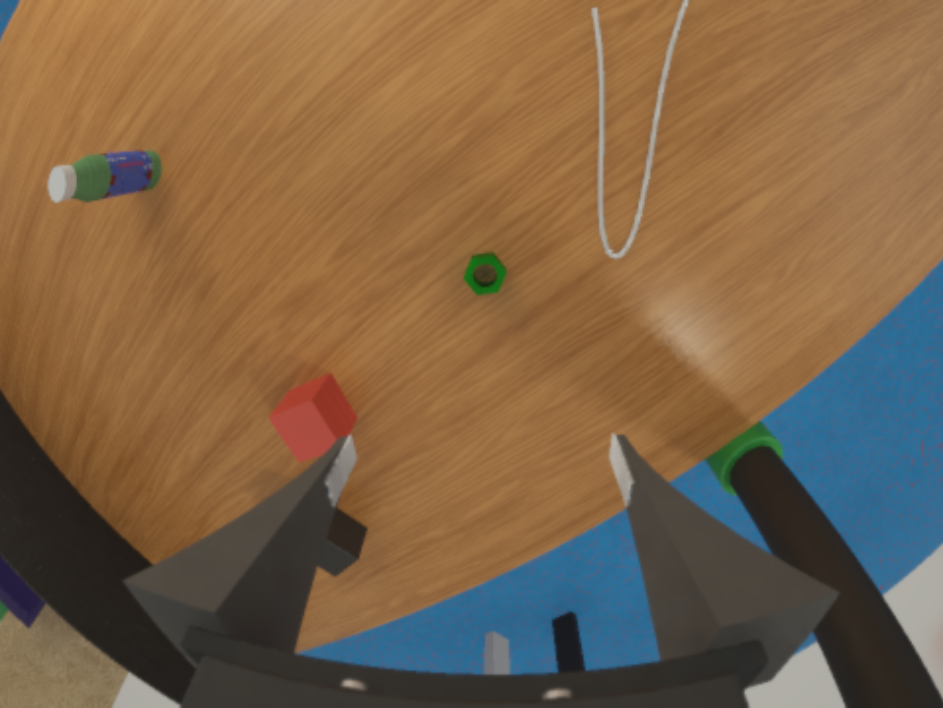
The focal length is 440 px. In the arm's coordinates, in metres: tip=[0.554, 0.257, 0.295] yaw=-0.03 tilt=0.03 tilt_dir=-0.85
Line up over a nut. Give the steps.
Nut: at (476, 282)
Going straight down, the gripper lands at: (489, 270)
Error right in the picture ≈ -0.012 m
Error up in the picture ≈ -0.006 m
Picture right, in the arm's axes = (cos(yaw), sin(yaw)) = (cos(-0.03), sin(-0.03)) = (1.000, -0.030)
Picture up, in the arm's axes = (-sin(yaw), cos(yaw)) = (0.030, 1.000)
Move = error right × picture right + error up × picture up = -0.012 × (1.000, -0.030) + (-0.006) × (0.030, 1.000) = (-0.012, -0.006) m
Goal = tip + move = (0.554, 0.257) + (-0.012, -0.006) = (0.542, 0.251) m
Length of the move = √((-0.012)² + (-0.006)²) = 0.013 m
Lined up to begin with (within 0.02 m)? 0.013 < 0.02, so yes
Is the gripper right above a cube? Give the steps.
Cube: at (313, 417)
Going straight down, the gripper lands at: (489, 270)
Error right in the picture ≈ -0.165 m
Error up in the picture ≈ -0.114 m
Picture right, in the arm's axes = (cos(yaw), sin(yaw)) = (cos(-0.03), sin(-0.03)) = (1.000, -0.030)
Picture up, in the arm's axes = (-sin(yaw), cos(yaw)) = (0.030, 1.000)
Move = error right × picture right + error up × picture up = -0.165 × (1.000, -0.030) + (-0.114) × (0.030, 1.000) = (-0.168, -0.109) m
Goal = tip + move = (0.554, 0.257) + (-0.168, -0.109) = (0.386, 0.148) m
Length of the move = √((-0.168)² + (-0.109)²) = 0.200 m
Lined up (within 0.02 m)? 0.200 ≥ 0.02, so no
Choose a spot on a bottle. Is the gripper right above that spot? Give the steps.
Bottle: at (105, 176)
Going straight down, the gripper lands at: (489, 270)
Error right in the picture ≈ -0.333 m
Error up in the picture ≈ 0.133 m
Picture right, in the arm's axes = (cos(yaw), sin(yaw)) = (cos(-0.03), sin(-0.03)) = (1.000, -0.030)
Picture up, in the arm's axes = (-sin(yaw), cos(yaw)) = (0.030, 1.000)
Move = error right × picture right + error up × picture up = -0.333 × (1.000, -0.030) + 0.133 × (0.030, 1.000) = (-0.329, 0.143) m
Goal = tip + move = (0.554, 0.257) + (-0.329, 0.143) = (0.225, 0.400) m
Length of the move = √((-0.329)² + 0.143²) = 0.359 m
Lined up (within 0.02 m)? 0.359 ≥ 0.02, so no
